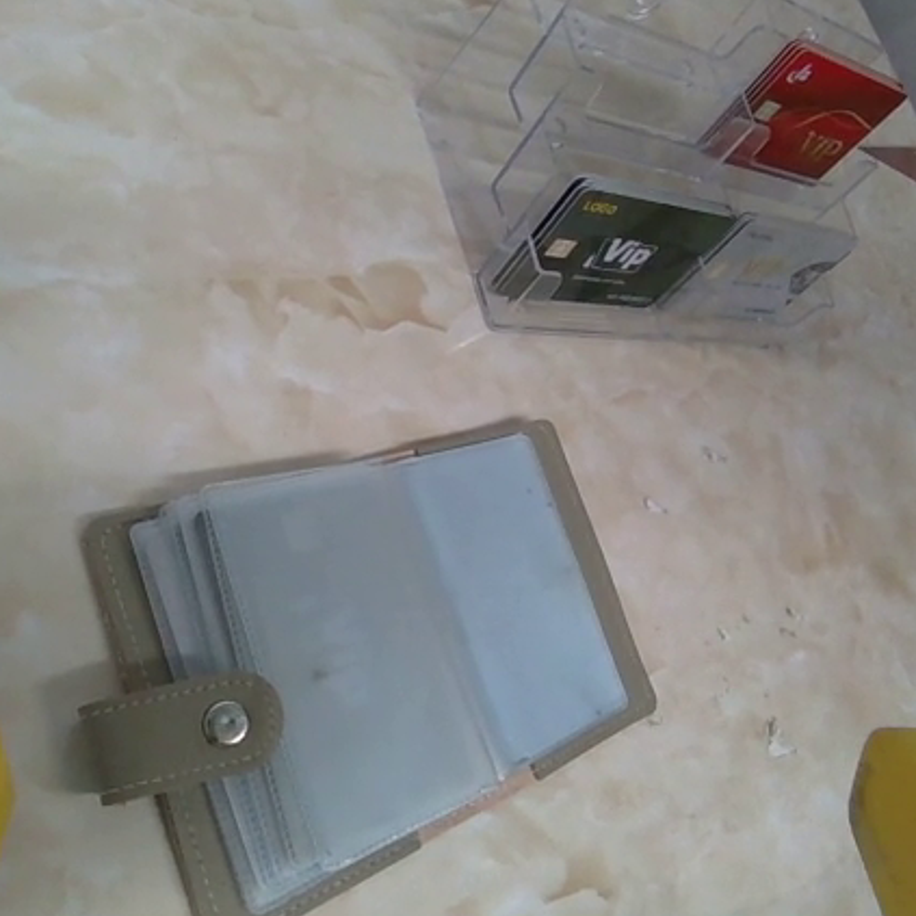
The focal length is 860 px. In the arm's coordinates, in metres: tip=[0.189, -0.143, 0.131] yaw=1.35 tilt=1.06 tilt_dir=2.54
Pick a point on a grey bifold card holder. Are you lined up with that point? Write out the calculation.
Grey bifold card holder: pixel (364, 646)
Going straight down, the gripper lands at: (119, 829)
Error right in the image ≈ 0.053 m
Error up in the image ≈ 0.046 m
Image right, in the arm's axes = (cos(yaw), sin(yaw)) = (cos(1.35), sin(1.35)) = (0.219, 0.976)
Image up, in the arm's axes = (-sin(yaw), cos(yaw)) = (-0.976, 0.219)
Move = error right × image right + error up × image up = 0.053 × (0.219, 0.976) + 0.046 × (-0.976, 0.219) = (-0.033, 0.062) m
Target = tip + move = (0.189, -0.143) + (-0.033, 0.062) = (0.156, -0.081) m
Length of the move = √((-0.033)² + 0.062²) = 0.070 m
Lined up (within 0.02 m)? 0.070 ≥ 0.02, so no
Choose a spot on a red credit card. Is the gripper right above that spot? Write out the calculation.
Red credit card: pixel (817, 100)
Going straight down, the gripper lands at: (119, 829)
Error right in the image ≈ 0.212 m
Error up in the image ≈ 0.281 m
Image right, in the arm's axes = (cos(yaw), sin(yaw)) = (cos(1.35), sin(1.35)) = (0.219, 0.976)
Image up, in the arm's axes = (-sin(yaw), cos(yaw)) = (-0.976, 0.219)
Move = error right × image right + error up × image up = 0.212 × (0.219, 0.976) + 0.281 × (-0.976, 0.219) = (-0.228, 0.268) m
Target = tip + move = (0.189, -0.143) + (-0.228, 0.268) = (-0.039, 0.125) m
Length of the move = √((-0.228)² + 0.268²) = 0.352 m
Lined up (within 0.02 m)? 0.352 ≥ 0.02, so no
